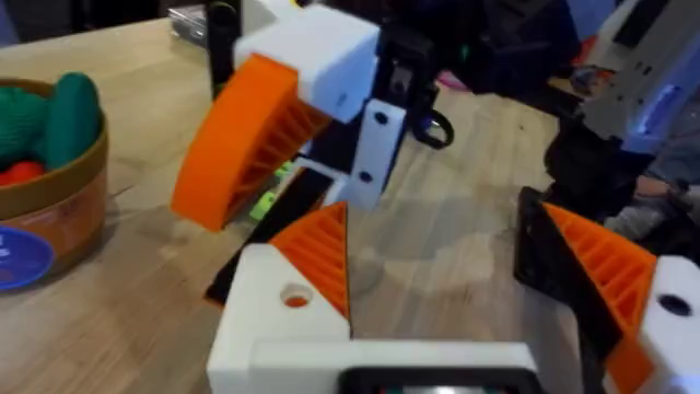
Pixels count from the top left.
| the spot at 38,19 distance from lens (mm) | 2473 |
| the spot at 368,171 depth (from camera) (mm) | 210 |
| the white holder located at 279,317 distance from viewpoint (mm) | 102 |
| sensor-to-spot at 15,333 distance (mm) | 257 |
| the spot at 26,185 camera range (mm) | 228 |
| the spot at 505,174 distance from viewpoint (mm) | 617 |
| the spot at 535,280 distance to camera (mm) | 421 |
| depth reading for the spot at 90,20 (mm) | 2344 |
